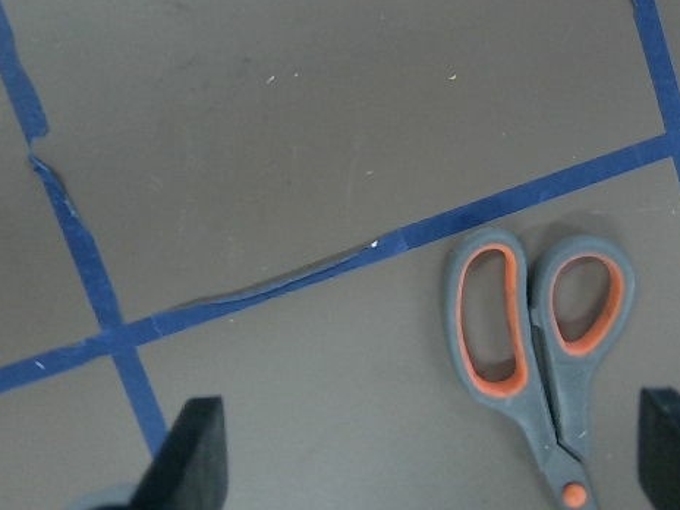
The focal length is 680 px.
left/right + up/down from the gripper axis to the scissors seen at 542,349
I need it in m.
right by 0.055 m and down by 0.031 m
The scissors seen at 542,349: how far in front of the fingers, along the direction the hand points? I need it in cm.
approximately 11.6 cm
